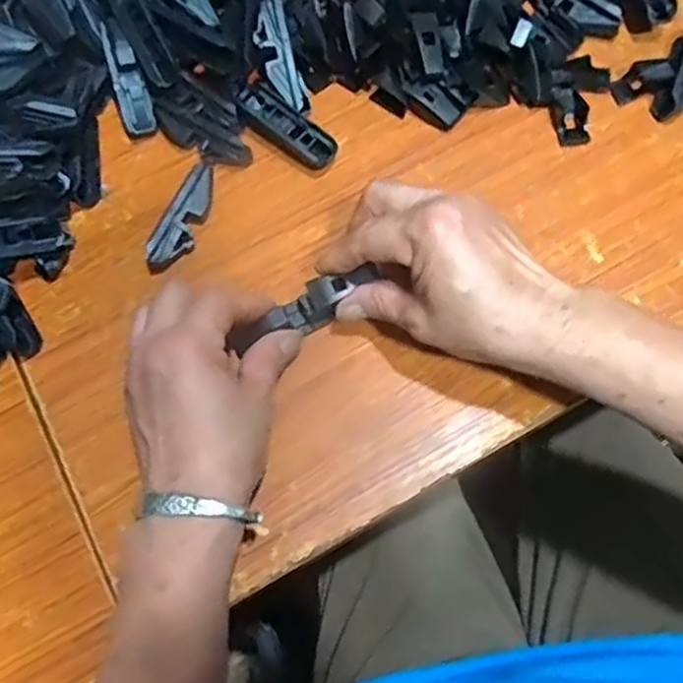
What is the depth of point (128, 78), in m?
0.429
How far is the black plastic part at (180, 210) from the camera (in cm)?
41.7
